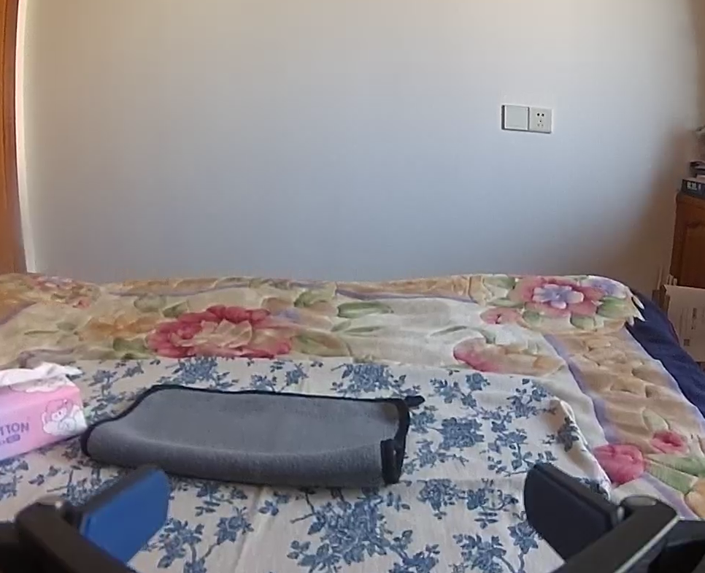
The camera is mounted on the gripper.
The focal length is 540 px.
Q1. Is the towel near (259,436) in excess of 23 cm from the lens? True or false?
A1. true

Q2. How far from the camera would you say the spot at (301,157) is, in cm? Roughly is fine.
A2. 181 cm

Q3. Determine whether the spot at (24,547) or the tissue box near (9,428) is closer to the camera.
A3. the spot at (24,547)

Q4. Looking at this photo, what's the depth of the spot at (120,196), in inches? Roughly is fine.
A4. 75 in

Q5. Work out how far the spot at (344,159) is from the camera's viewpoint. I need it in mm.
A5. 1796 mm

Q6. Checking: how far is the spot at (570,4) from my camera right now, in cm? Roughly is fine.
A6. 158 cm

